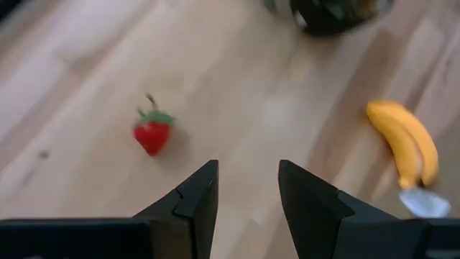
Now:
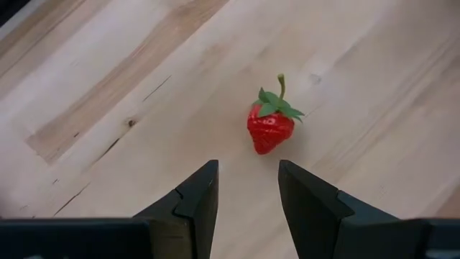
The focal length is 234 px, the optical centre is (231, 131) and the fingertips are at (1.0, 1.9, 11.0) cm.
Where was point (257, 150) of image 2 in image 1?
[149, 154]
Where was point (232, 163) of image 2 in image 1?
[132, 169]
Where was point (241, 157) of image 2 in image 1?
[139, 163]
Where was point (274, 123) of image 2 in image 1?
[152, 130]
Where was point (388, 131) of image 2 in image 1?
[249, 122]
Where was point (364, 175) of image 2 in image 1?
[239, 159]
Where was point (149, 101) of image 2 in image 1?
[56, 136]
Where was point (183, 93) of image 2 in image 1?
[83, 125]
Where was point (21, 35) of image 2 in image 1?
out of view
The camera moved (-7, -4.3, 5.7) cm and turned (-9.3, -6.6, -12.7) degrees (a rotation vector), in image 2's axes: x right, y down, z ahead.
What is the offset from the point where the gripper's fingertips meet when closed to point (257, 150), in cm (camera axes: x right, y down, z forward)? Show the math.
Same point in image 1: (149, 154)
Lens distortion: small
Corrected for the turn = (149, 154) rotated by (9.3, 6.6, 12.7) degrees = (179, 101)
Disparity in x = 179 - 257 = -78 px
Pixels from centre = 179 - 231 = -52 px
Depth = (focal length · move right - pixels from centre · move ahead) / disparity = (234 · (-7) - (-52) · 5.7) / (-78) = (-1638 - (-296.4)) / (-78) = -1341.6 / (-78) = 17.2 cm
Right of the camera = (x - centre x) · depth / focal length = (257 - 231) · 17.2 / 234 = 1.9 cm
Down from the camera = (y - centre y) · depth / focal length = (150 - 131) · 17.2 / 234 = 1.4 cm
From the fingertips = (right, down, depth) - fingertips = (1.9, 1.4, 17.2) - (1.0, 1.9, 11.0) = (0.9, -0.5, 6.2) cm
Between the fingers? no
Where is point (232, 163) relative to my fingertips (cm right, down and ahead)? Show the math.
Same point in image 1: (132, 169)
Lens distortion: small
Corrected for the turn = (132, 169) rotated by (9.3, 6.6, 12.7) degrees = (161, 112)
Disparity in x = 161 - 232 = -71 px
Pixels from centre = 161 - 231 = -70 px
Depth = (focal length · move right - pixels from centre · move ahead) / disparity = (234 · (-7) - (-70) · 5.7) / (-71) = (-1638 - (-399)) / (-71) = -1239 / (-71) = 17.5 cm
Right of the camera = (x - centre x) · depth / focal length = (232 - 231) · 17.5 / 234 = 0.1 cm
Down from the camera = (y - centre y) · depth / focal length = (163 - 131) · 17.5 / 234 = 2.4 cm
From the fingertips = (right, down, depth) - fingertips = (0.1, 2.4, 17.5) - (1.0, 1.9, 11.0) = (-0.9, 0.5, 6.5) cm
Between the fingers? no
